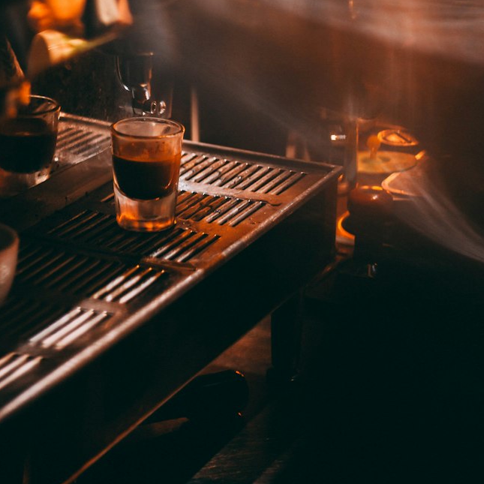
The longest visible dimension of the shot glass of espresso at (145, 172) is 6.9 cm.
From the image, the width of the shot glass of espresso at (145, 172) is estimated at 3.9 cm.
